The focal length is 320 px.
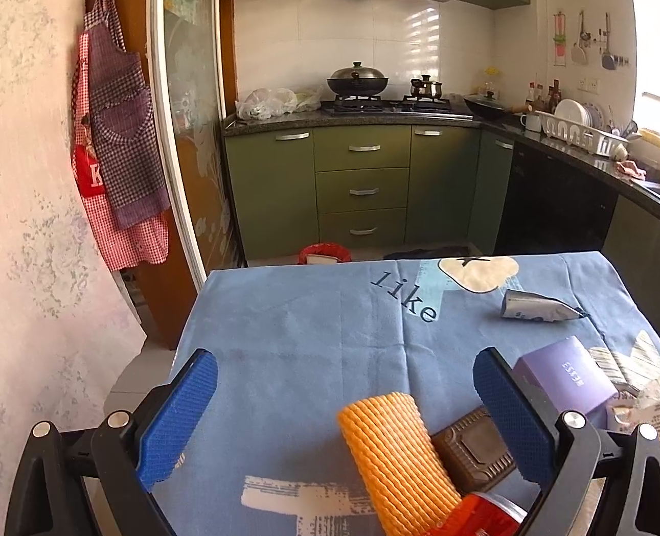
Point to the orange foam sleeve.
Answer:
(395, 457)

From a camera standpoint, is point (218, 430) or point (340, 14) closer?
point (218, 430)

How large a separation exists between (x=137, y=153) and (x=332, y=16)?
56.44 inches

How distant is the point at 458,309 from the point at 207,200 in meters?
1.004

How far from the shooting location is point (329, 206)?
150.9 centimetres

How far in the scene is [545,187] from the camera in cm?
100.6

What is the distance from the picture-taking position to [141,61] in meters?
0.598

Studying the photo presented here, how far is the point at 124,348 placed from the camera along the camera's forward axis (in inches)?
33.33

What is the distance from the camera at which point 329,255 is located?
148.0 centimetres

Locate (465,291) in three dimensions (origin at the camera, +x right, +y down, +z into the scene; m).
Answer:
(0.164, 0.029, 0.356)

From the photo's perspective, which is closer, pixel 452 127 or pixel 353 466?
pixel 353 466

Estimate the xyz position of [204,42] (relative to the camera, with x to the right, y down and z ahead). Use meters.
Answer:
(-0.535, -0.941, 0.988)

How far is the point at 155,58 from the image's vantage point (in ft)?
1.828

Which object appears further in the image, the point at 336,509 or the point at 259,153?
the point at 259,153

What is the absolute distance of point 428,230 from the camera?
65.11 inches

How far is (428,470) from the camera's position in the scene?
176 millimetres

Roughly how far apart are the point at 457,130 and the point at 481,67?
0.812m

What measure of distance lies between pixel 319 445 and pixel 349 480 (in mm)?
40
